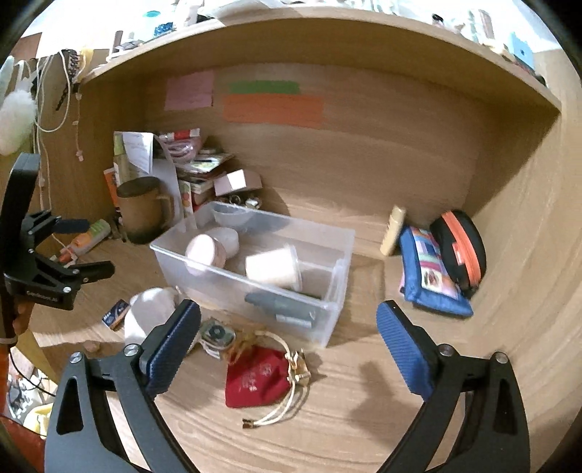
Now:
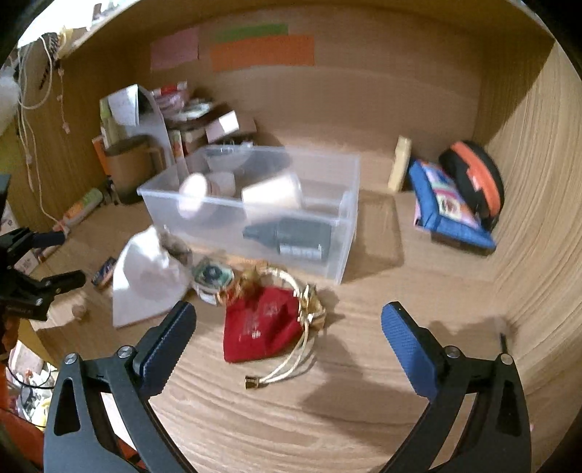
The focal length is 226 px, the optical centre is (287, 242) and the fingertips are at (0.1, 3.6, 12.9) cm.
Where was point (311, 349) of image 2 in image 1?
[297, 401]
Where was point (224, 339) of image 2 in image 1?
[226, 389]
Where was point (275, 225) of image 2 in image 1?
[273, 296]
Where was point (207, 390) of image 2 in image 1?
[210, 427]
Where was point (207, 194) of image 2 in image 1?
[214, 259]
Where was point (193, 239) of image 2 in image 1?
[200, 295]
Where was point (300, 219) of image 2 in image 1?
[295, 298]
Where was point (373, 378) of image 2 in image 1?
[344, 426]
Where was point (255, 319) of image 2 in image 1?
[252, 376]
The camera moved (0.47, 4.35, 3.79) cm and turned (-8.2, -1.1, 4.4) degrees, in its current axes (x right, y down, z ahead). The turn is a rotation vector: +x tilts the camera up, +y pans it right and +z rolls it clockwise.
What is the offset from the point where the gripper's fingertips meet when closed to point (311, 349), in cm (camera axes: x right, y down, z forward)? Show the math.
Same point in image 1: (297, 401)
Lens distortion: too large to triangulate
Depth ≈ 17.0 cm
Right of the camera ≈ 2.0 cm
Down from the camera ≈ 8.8 cm
From the fingertips = (right, down, depth) - fingertips = (2.0, 8.8, 17.0) - (0.1, 3.6, 12.9) = (1.9, 5.2, 4.1) cm
If I closed now, would that point be between the fingertips? no
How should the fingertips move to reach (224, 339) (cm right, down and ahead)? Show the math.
Same point in image 1: (226, 389)
Lens distortion: too large to triangulate
Depth ≈ 16.7 cm
Right of the camera ≈ -5.1 cm
Down from the camera ≈ 7.9 cm
From the fingertips = (right, down, depth) - fingertips = (-5.1, 7.9, 16.7) - (0.1, 3.6, 12.9) = (-5.2, 4.3, 3.8) cm
If I closed now, would that point be between the fingertips? no
